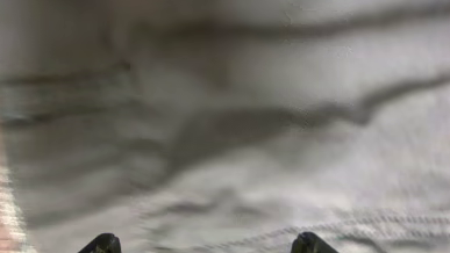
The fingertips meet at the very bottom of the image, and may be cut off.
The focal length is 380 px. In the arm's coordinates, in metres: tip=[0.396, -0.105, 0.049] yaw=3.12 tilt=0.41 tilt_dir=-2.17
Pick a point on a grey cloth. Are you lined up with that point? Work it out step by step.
Grey cloth: at (276, 73)
Going straight down, the gripper lands at: (172, 187)
Gap right in the image: about 0.042 m
Gap up in the image: about 0.045 m
Image right, in the arm's axes = (cos(yaw), sin(yaw)) = (cos(3.12), sin(3.12)) = (-1.000, 0.022)
Image up, in the arm's axes = (-sin(yaw), cos(yaw)) = (-0.022, -1.000)
Move = gap right * image right + gap up * image up = 0.042 * (-1.000, 0.022) + 0.045 * (-0.022, -1.000) = (-0.043, -0.044) m
New position = tip + move = (0.396, -0.105) + (-0.043, -0.044) = (0.353, -0.149) m
Length of the move = sqrt((-0.043)^2 + (-0.044)^2) = 0.062 m
Lined up (within 0.02 m)? 0.062 >= 0.02, so no
